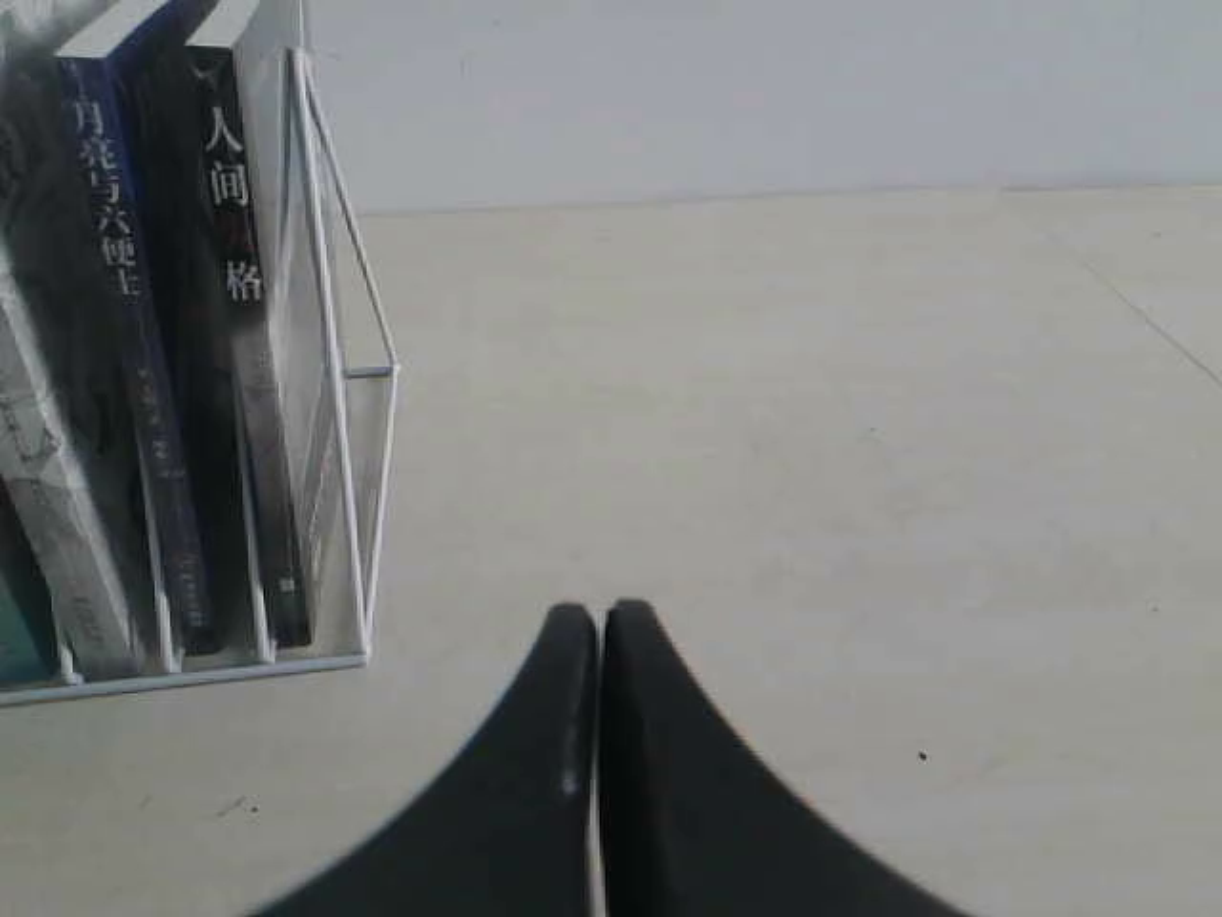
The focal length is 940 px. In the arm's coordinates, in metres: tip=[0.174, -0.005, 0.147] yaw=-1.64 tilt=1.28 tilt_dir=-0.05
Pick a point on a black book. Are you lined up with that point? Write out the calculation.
Black book: pixel (239, 344)
Spot straight below the gripper: below the picture
Error right in the picture ≈ -0.107 m
Error up in the picture ≈ 0.153 m
Picture right, in the arm's axes = (cos(yaw), sin(yaw)) = (cos(-1.64), sin(-1.64)) = (-0.069, -0.998)
Picture up, in the arm's axes = (-sin(yaw), cos(yaw)) = (0.998, -0.069)
Move = error right × picture right + error up × picture up = -0.107 × (-0.069, -0.998) + 0.153 × (0.998, -0.069) = (0.160, 0.096) m
Goal = tip + move = (0.174, -0.005) + (0.160, 0.096) = (0.334, 0.091) m
Distance to move = √(0.160² + 0.096²) = 0.187 m
Lined up (within 0.02 m)? 0.187 ≥ 0.02, so no
